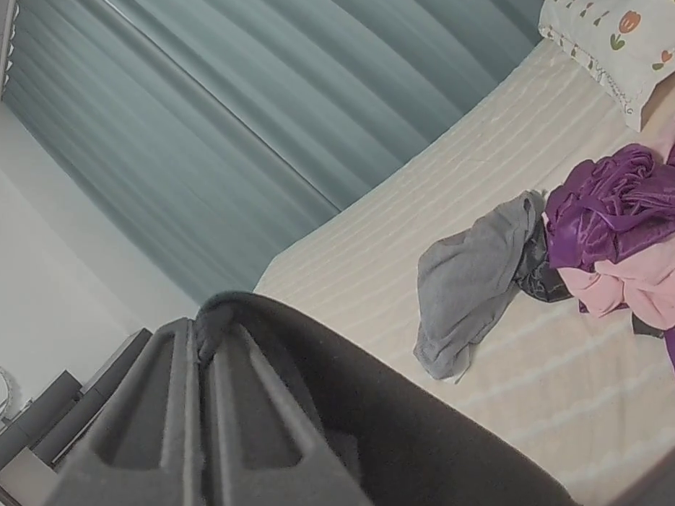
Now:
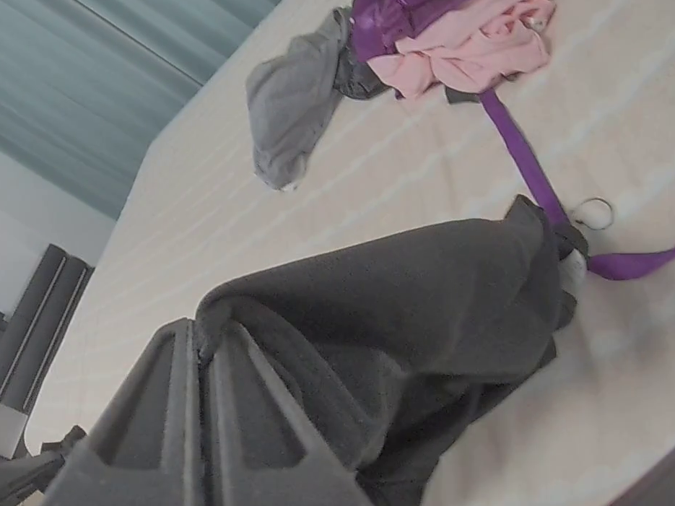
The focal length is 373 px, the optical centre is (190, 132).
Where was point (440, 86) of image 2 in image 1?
[626, 311]
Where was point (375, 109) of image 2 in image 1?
[555, 316]
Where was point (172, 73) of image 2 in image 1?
[308, 192]
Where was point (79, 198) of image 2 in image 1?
[182, 289]
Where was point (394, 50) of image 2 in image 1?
[591, 268]
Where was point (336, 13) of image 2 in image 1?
[525, 199]
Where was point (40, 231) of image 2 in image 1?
[138, 314]
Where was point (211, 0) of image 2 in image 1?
[358, 124]
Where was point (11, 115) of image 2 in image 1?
[135, 197]
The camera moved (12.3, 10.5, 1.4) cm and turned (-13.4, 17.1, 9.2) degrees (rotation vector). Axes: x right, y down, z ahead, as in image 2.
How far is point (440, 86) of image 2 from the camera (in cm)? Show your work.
Same point in image 1: (626, 311)
Lens distortion: too large to triangulate
Depth by eye ~ 39.5 cm
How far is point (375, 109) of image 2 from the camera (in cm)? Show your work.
Same point in image 1: (555, 316)
Lens distortion: too large to triangulate
Depth by eye ~ 49.1 cm
